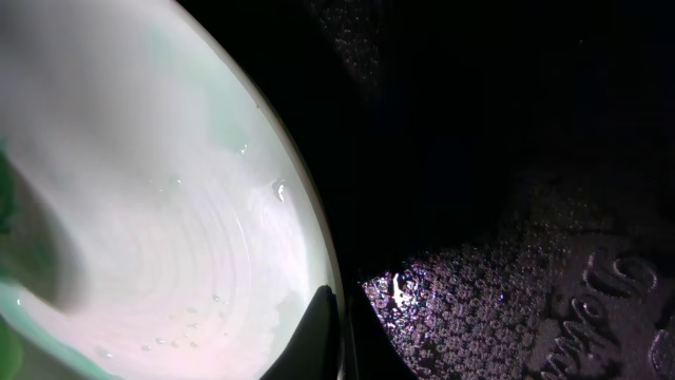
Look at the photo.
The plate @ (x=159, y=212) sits 11.2 cm from the camera.
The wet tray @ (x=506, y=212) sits 8.2 cm from the camera.
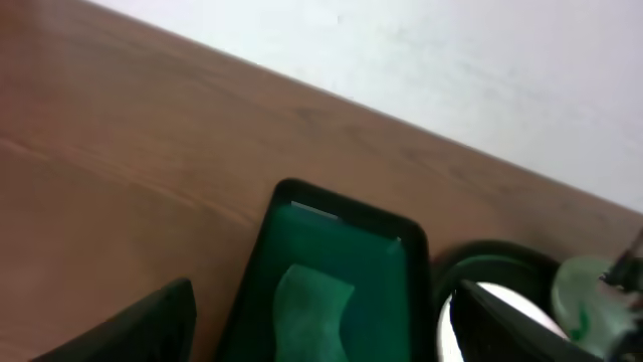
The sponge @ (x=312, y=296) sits 30.2 cm from the camera.
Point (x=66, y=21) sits 52.2 cm from the camera.
